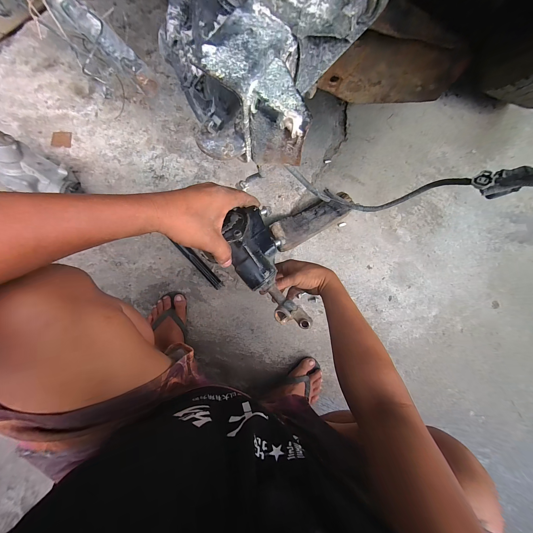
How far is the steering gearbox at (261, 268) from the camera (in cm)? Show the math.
Endpoints: (243, 207), (300, 327)
Physical size ≈ 19.3 cm
Size in pixels = √((300 − 243)² + (327 − 207)²) = 133 px
Focal length ≈ 230 px
Depth = focal length × physical size / size in pixels = 230 × 19.3 / 133 = 33.4 cm
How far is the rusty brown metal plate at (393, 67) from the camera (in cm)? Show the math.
Endpoints: (317, 87), (469, 56)
Physical size ≈ 21.7 cm
Size in pixels = √((469 − 317)² + (87 − 56)²) = 155 px
Depth = focal length × physical size / size in pixels = 230 × 21.7 / 155 = 32.2 cm
